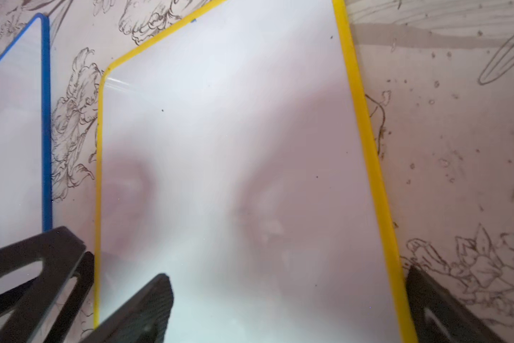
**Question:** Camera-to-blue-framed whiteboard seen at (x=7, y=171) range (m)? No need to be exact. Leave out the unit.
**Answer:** 0.28

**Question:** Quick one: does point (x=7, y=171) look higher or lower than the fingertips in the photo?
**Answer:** higher

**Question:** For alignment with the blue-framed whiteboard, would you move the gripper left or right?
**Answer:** left

